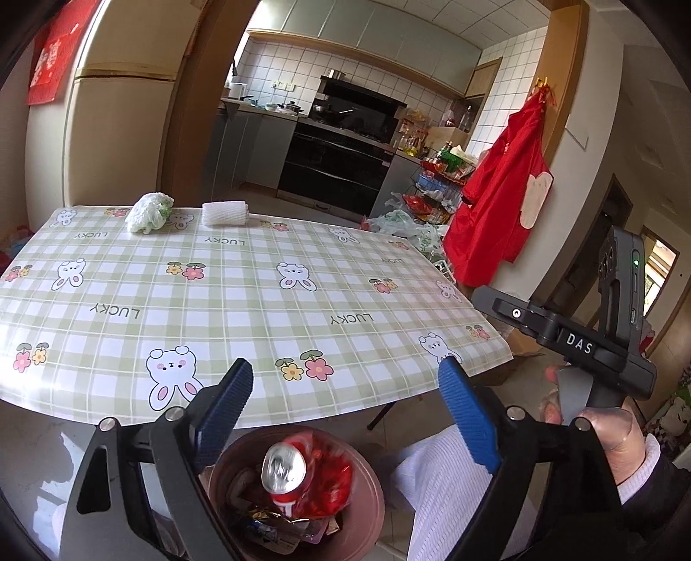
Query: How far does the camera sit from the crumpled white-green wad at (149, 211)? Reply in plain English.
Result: Looks like 43.9 cm.
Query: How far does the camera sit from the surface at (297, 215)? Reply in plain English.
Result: Looks like 214.0 cm.
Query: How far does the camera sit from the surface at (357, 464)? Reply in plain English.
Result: Looks like 36.2 cm.
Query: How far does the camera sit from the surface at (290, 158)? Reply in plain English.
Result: Looks like 214.5 cm.
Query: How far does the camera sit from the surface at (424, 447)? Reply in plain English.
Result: Looks like 38.5 cm.
